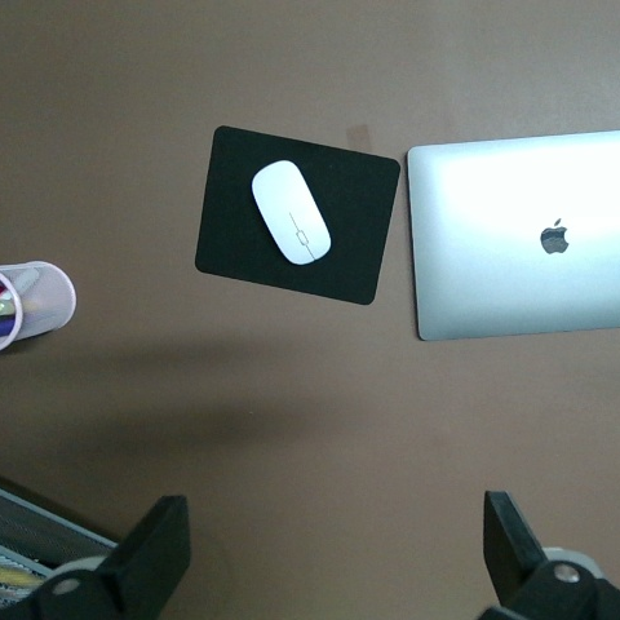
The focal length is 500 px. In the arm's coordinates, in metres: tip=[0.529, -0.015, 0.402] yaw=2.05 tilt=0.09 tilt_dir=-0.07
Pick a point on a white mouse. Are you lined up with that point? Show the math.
White mouse: at (287, 207)
Going straight down, the gripper lands at: (378, 312)
Error right in the image ≈ -0.093 m
Error up in the image ≈ 0.117 m
Image right, in the arm's axes = (cos(yaw), sin(yaw)) = (cos(2.05), sin(2.05)) = (-0.461, 0.887)
Image up, in the arm's axes = (-sin(yaw), cos(yaw)) = (-0.887, -0.461)
Move = error right × image right + error up × image up = -0.093 × (-0.461, 0.887) + 0.117 × (-0.887, -0.461) = (-0.061, -0.136) m
Goal = tip + move = (0.529, -0.015) + (-0.061, -0.136) = (0.468, -0.151) m
Length of the move = √((-0.061)² + (-0.136)²) = 0.149 m
Lined up (within 0.02 m)? 0.149 ≥ 0.02, so no
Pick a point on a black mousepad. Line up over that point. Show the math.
Black mousepad: at (350, 184)
Going straight down, the gripper lands at: (378, 312)
Error right in the image ≈ -0.027 m
Error up in the image ≈ 0.141 m
Image right, in the arm's axes = (cos(yaw), sin(yaw)) = (cos(2.05), sin(2.05)) = (-0.461, 0.887)
Image up, in the arm's axes = (-sin(yaw), cos(yaw)) = (-0.887, -0.461)
Move = error right × image right + error up × image up = -0.027 × (-0.461, 0.887) + 0.141 × (-0.887, -0.461) = (-0.113, -0.089) m
Goal = tip + move = (0.529, -0.015) + (-0.113, -0.089) = (0.416, -0.104) m
Length of the move = √((-0.113)² + (-0.089)²) = 0.144 m
Already lined up (within 0.02 m)? 0.144 ≥ 0.02, so no
